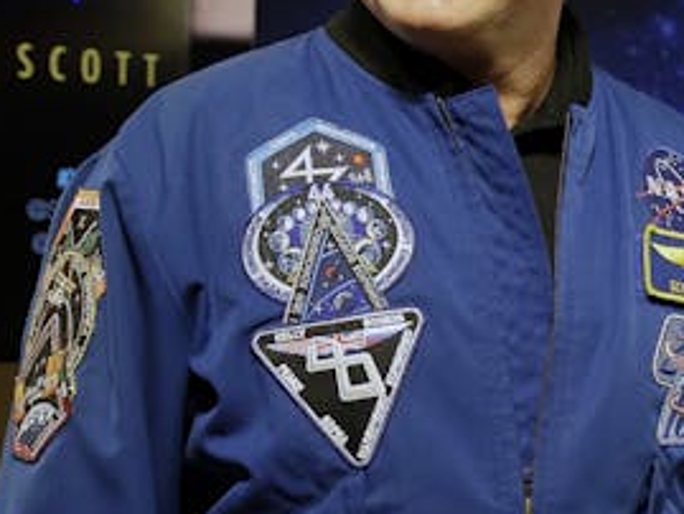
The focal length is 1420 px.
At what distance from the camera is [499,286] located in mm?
1150

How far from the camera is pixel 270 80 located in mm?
1210

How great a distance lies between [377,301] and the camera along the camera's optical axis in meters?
1.14

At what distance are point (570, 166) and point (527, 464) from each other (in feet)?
0.88

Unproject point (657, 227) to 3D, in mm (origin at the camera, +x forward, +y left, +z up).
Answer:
(1236, -278, 26)

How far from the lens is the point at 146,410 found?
1123 mm

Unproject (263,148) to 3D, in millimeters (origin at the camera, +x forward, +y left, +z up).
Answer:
(1171, 64, 89)

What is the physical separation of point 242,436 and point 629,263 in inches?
14.3

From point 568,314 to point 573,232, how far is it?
0.25ft

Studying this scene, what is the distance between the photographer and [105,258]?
1137 mm

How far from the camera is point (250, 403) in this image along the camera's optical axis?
3.65ft

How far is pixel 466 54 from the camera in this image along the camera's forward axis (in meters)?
1.20

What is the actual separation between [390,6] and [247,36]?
2.01m

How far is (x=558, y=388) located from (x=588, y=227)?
0.15 m

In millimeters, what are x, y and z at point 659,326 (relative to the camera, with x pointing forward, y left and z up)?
(1201, -272, -60)

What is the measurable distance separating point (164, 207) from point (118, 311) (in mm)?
90

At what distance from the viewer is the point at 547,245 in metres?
1.20

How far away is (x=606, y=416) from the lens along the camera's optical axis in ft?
3.77
